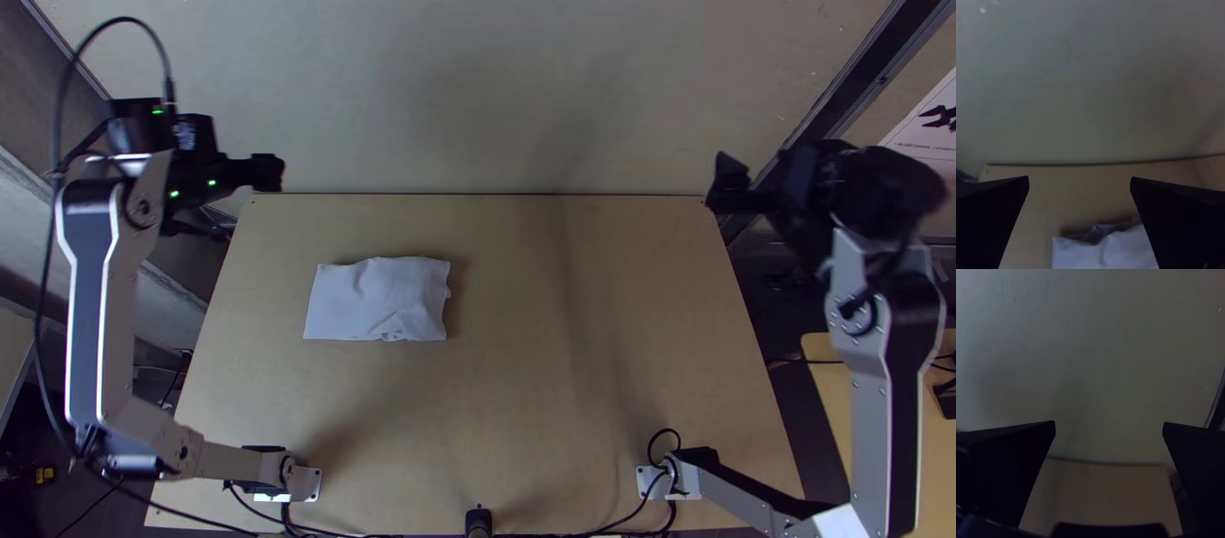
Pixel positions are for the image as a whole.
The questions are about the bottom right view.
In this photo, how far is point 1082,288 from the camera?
36.0cm

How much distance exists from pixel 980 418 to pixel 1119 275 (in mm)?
727

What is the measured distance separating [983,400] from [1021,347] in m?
0.287

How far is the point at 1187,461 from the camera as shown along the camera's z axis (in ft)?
0.244

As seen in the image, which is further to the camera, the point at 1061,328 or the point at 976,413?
the point at 976,413

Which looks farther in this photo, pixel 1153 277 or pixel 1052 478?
pixel 1052 478

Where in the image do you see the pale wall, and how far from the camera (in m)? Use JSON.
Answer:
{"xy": [1085, 368], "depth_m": 0.466}

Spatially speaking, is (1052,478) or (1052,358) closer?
(1052,358)

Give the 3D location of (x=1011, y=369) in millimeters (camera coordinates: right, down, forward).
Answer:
(-255, -101, 496)

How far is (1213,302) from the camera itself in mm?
319

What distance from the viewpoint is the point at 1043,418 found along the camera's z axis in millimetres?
571

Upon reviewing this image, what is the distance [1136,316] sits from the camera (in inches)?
14.96

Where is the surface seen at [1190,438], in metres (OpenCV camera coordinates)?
(0.048, 0.019, 0.072)

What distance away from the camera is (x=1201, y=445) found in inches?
2.53

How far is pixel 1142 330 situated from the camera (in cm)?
39.6

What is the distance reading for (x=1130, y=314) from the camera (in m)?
0.379

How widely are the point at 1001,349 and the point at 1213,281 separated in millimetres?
664

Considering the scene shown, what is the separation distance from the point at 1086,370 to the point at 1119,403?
0.138 metres
